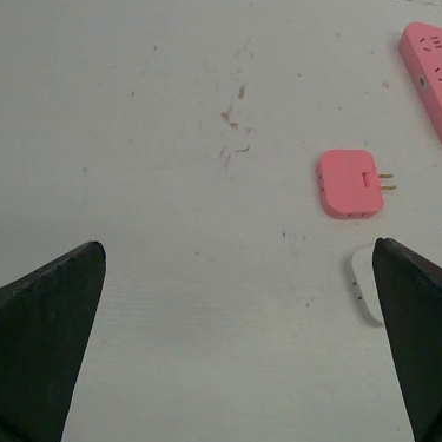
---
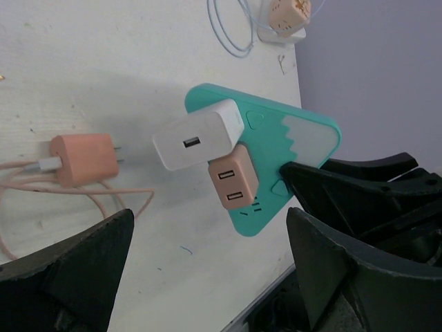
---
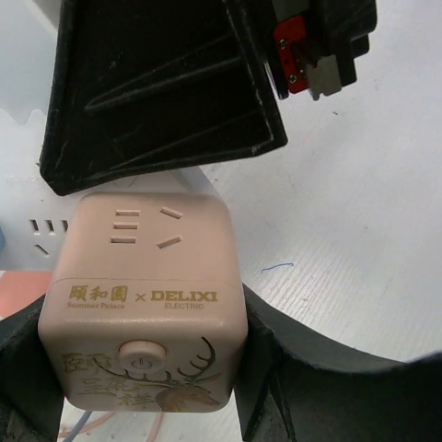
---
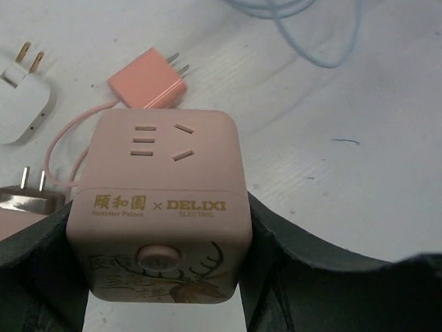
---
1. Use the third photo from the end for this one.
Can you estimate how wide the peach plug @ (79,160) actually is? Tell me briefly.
That'd be about 0.043 meters.
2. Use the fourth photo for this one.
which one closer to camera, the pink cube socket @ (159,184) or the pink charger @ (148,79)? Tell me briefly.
The pink cube socket is nearer.
